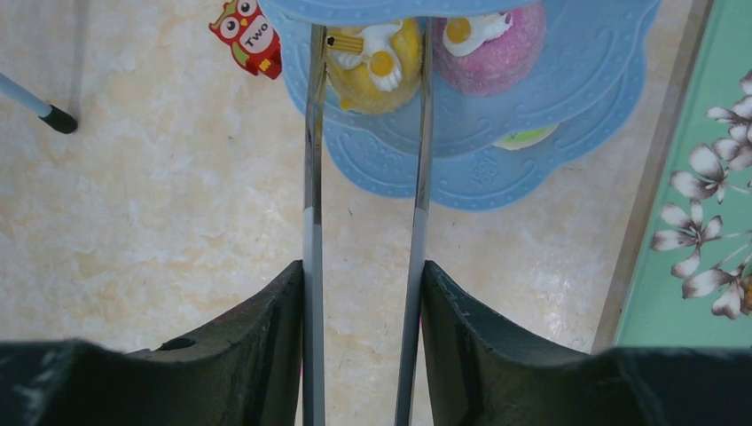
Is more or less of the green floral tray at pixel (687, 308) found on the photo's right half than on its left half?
More

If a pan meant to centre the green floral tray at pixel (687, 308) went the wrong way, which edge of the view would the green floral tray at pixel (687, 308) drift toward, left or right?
Right

